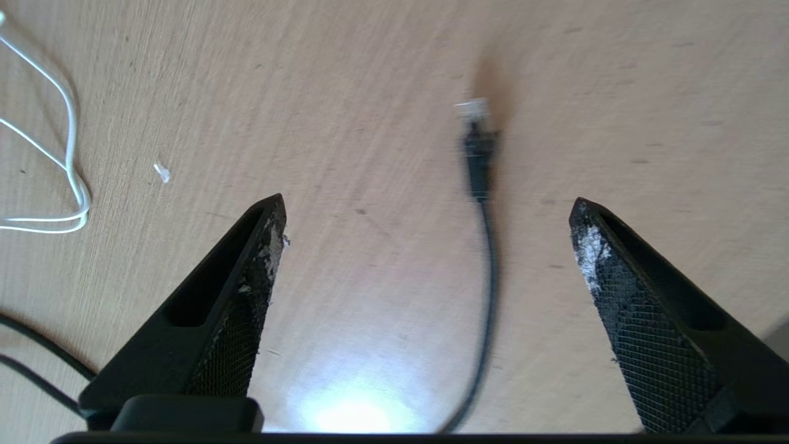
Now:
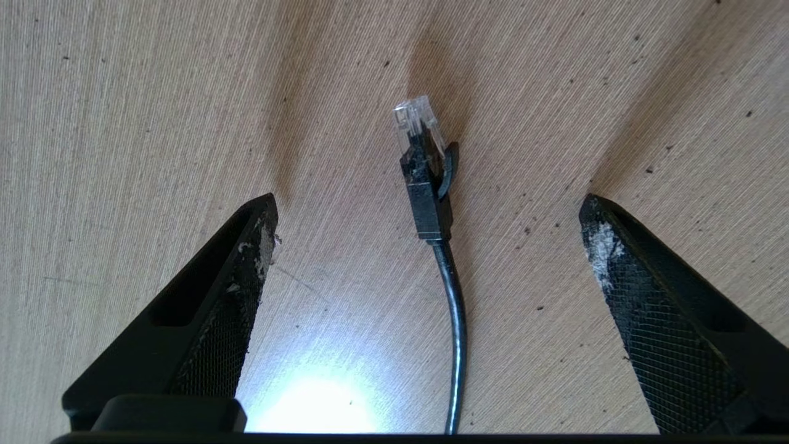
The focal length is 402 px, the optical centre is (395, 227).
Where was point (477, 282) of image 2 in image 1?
[511, 241]
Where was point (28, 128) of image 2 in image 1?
[224, 107]
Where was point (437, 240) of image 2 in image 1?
[485, 198]
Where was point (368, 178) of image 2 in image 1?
[439, 154]
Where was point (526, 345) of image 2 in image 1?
[548, 301]
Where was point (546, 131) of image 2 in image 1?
[567, 128]
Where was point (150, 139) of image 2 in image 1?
[298, 118]
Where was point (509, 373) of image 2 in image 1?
[533, 325]
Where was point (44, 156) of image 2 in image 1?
[229, 127]
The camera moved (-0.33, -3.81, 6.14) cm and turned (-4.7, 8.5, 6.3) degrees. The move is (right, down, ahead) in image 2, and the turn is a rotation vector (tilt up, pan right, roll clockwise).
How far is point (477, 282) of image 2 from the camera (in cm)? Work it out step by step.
Same point in image 1: (511, 241)
Lens distortion: small
Without the rotation = (511, 241) rotated by (4.7, -8.5, -6.3) degrees = (448, 199)
Shift in y = 199 − 282 = -83 px
Pixels from centre = 199 − 227 = -28 px
Depth = (focal length × move down − pixels from centre × move ahead) / shift = (402 × (-3.81) − (-28) × 6.14) / (-83) = (-1531.62 − (-171.92)) / (-83) = -1359.7 / (-83) = 16.4 cm
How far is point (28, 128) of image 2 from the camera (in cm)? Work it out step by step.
Same point in image 1: (224, 107)
Lens distortion: small
Without the rotation = (224, 107) rotated by (4.7, -8.5, -6.3) degrees = (126, 84)
Shift in x = 126 − 28 = 98 px
Pixels from centre = 126 − 395 = -269 px
Depth = (focal length × move right − pixels from centre × move ahead) / shift = (402 × (-0.33) − (-269) × 6.14) / 98 = (-132.66 − (-1651.66)) / 98 = 1519 / 98 = 15.5 cm
